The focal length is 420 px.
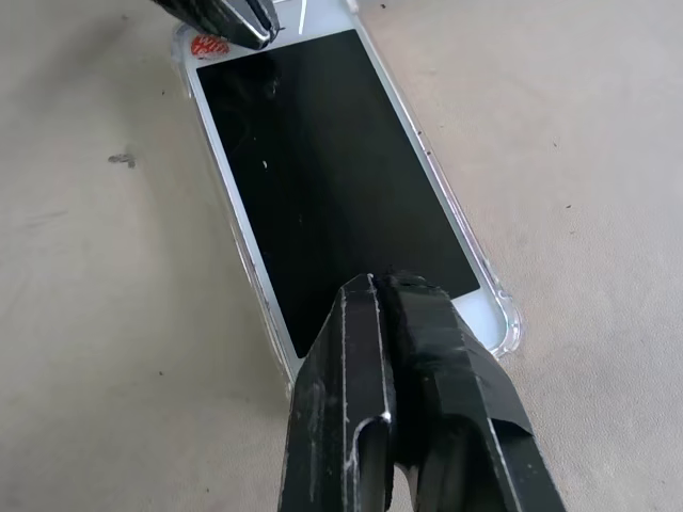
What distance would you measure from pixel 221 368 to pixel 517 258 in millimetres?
91

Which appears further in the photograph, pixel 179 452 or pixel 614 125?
pixel 614 125

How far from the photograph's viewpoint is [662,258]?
12.9 centimetres

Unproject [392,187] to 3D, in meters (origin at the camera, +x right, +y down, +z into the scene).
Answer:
(0.016, -0.020, 0.122)

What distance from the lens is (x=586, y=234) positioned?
132 mm

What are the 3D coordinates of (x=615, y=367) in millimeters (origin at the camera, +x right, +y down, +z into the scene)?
(78, 31, 117)

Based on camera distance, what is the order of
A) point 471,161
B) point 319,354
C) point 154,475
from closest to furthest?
point 319,354, point 154,475, point 471,161

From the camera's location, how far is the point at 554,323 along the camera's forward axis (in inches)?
4.76

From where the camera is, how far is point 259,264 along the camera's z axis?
111mm

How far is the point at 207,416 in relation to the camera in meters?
0.109

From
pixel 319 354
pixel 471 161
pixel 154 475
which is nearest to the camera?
pixel 319 354

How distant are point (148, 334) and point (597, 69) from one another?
0.181 meters

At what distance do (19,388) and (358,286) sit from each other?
9.9 cm

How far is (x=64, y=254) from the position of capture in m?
0.126

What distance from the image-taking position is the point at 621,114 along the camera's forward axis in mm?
150

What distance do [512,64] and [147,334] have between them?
0.506 feet

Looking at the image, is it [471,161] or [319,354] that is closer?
[319,354]

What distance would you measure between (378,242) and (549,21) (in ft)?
0.404

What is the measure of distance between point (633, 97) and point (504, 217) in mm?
75

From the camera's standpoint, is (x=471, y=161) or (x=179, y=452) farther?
(x=471, y=161)

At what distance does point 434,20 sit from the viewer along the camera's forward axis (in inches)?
6.25

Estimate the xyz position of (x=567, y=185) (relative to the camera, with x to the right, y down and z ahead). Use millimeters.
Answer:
(76, -23, 138)

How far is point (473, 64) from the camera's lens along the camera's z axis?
152 mm
